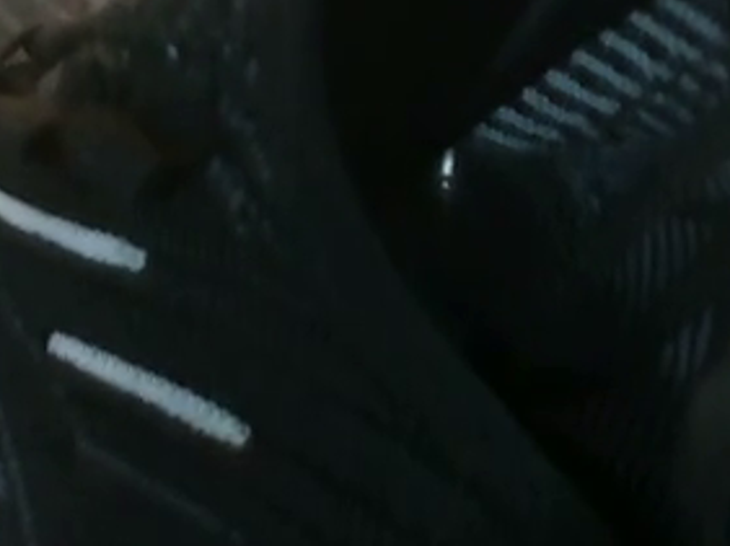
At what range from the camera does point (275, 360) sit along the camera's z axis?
127mm

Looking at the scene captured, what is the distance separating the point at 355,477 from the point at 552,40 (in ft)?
0.165

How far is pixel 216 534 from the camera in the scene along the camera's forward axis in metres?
0.121

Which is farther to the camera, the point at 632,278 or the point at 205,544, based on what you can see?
the point at 632,278

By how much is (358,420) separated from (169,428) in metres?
0.015

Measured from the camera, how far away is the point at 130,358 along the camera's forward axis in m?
0.129

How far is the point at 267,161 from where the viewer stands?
12.9 cm

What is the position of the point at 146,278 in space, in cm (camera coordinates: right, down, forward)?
(-1.8, 0.0, 13.1)

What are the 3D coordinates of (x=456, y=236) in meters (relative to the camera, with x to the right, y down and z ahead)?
(0.009, -0.004, 0.162)

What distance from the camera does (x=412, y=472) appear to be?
0.123 m

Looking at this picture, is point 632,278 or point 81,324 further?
point 632,278

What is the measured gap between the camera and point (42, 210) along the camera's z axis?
0.136m

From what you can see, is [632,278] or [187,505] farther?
[632,278]

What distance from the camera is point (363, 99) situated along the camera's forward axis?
152 mm

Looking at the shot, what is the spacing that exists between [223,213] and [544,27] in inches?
1.51

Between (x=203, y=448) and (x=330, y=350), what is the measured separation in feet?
0.042

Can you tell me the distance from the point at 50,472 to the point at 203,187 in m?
0.027

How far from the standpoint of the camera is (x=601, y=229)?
16.0cm

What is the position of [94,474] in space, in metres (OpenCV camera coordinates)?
(-0.022, 0.016, 0.125)

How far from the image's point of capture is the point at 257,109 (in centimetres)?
13.1

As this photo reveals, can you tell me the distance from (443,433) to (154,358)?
2.5 cm
